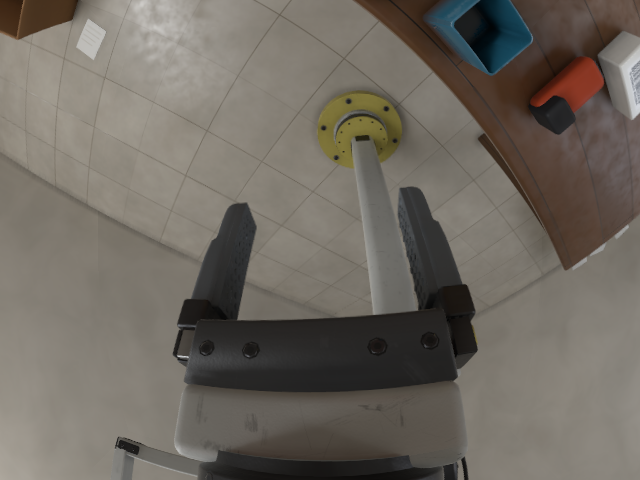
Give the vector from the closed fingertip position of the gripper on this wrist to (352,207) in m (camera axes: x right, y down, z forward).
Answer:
(0.170, -0.157, 1.351)

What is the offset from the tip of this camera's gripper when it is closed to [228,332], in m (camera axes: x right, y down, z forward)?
(-0.026, 0.040, -0.059)

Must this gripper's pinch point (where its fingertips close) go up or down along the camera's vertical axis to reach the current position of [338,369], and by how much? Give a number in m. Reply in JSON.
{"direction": "down", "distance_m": 0.045}

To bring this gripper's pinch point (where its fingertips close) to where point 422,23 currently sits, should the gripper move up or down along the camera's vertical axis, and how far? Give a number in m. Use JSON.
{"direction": "up", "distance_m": 0.267}

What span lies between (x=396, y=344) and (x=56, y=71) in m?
1.749

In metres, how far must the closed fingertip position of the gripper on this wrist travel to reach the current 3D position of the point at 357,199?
1.339

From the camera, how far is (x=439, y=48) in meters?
0.299

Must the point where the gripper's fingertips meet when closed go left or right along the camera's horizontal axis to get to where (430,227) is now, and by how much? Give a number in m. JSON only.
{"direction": "right", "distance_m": 0.040}

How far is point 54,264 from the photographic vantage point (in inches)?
44.19

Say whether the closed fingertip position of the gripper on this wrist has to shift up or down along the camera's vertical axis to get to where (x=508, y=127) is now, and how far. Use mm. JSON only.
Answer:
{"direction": "up", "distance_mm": 173}

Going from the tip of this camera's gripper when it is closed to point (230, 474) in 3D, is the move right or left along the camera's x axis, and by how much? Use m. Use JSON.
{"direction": "left", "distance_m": 0.019}

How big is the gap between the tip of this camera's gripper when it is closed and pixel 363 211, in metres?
0.656

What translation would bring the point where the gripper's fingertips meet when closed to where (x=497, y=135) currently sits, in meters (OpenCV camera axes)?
(0.296, -0.160, 0.258)

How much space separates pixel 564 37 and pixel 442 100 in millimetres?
845

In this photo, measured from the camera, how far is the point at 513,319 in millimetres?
2064

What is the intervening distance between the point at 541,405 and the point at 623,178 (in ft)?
6.781

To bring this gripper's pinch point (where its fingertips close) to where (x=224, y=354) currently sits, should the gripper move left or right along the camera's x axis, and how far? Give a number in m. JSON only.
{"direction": "left", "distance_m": 0.026}

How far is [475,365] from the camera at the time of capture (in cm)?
217.4

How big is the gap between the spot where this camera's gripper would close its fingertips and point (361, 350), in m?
0.079

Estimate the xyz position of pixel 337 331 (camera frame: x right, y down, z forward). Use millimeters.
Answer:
(4, 23, 68)
